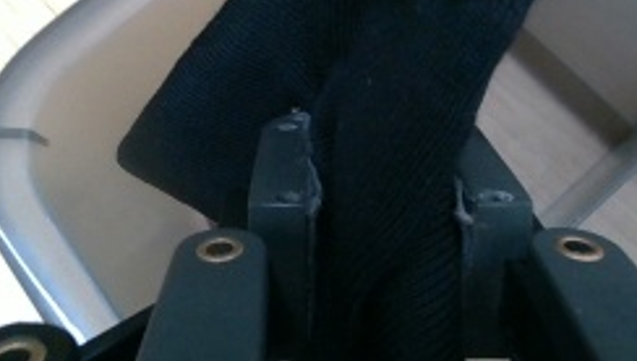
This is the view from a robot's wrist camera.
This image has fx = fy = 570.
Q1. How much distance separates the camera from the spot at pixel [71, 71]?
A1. 3.6 inches

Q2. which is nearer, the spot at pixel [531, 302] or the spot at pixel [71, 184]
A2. The spot at pixel [531, 302]

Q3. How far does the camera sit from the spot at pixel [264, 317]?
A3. 2.5 inches

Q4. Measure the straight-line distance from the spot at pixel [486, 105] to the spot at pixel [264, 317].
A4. 4.8 inches

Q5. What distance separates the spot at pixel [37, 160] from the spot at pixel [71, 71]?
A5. 0.6 inches

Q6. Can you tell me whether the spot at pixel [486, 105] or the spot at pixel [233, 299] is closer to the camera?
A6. The spot at pixel [233, 299]

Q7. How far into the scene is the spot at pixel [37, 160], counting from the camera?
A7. 3.5 inches

